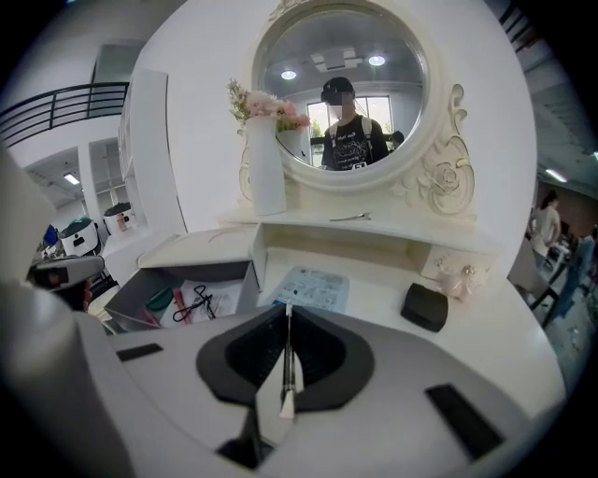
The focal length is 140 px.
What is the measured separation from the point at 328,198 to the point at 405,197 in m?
0.185

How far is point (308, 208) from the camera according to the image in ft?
1.229

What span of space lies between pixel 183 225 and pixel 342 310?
1127 mm

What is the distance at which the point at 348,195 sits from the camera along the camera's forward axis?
0.322 meters

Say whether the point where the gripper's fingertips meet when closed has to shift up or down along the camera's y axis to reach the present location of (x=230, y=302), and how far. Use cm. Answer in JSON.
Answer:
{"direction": "down", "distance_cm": 4.4}

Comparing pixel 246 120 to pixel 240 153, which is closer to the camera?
pixel 246 120

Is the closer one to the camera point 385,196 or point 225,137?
point 385,196

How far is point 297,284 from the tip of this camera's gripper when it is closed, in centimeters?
13.9

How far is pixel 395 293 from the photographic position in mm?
197

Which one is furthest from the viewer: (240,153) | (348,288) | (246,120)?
(240,153)

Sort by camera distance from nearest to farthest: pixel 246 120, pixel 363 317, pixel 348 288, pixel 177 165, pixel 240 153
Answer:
pixel 363 317 → pixel 348 288 → pixel 246 120 → pixel 240 153 → pixel 177 165

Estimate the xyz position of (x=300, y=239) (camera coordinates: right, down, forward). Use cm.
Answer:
(2.4, -0.1, 41.3)

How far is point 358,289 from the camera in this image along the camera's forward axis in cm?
21.9

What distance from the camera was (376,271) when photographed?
25.5 cm

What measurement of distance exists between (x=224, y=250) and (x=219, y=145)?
0.475m

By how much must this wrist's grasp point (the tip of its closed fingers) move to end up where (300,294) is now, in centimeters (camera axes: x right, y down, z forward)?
(2.0, 3.6, 11.4)

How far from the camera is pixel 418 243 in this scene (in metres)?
0.245

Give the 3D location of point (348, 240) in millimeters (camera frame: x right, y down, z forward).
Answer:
(149, 2, 362)

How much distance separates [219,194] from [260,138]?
37.7cm

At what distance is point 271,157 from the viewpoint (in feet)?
0.990

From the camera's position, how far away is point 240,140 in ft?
1.294

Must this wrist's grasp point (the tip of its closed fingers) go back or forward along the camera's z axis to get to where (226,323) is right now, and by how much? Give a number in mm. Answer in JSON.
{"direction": "back", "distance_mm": 34}

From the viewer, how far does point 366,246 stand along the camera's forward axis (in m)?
0.344

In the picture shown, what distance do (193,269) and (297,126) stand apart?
17.70 inches

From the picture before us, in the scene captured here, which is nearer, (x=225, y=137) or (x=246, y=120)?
(x=246, y=120)

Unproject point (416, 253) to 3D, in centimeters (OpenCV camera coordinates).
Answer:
(26.9, 3.0, 24.9)

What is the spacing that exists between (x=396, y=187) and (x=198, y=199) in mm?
853
